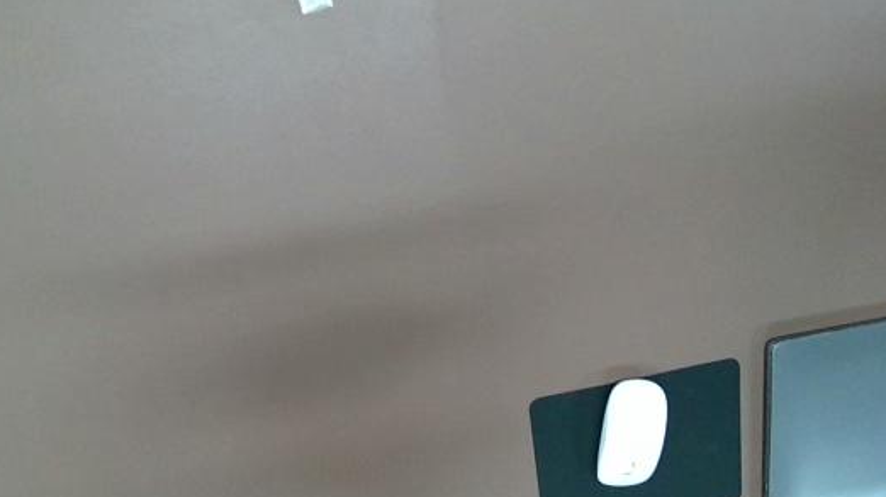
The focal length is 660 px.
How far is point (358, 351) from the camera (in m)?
0.592
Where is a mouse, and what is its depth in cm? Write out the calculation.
Position in the image: (632, 433)
Opposite edges: (601, 428), (665, 438)
Span in pixels = √((665 - 601)² + (438 - 428)²) = 65 px
Actual span ≈ 6.2 cm
Depth = focal length × actual span / span in pixels = 660 × 6.2 / 65 = 63.0 cm
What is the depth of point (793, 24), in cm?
53.4
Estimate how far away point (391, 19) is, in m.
0.512
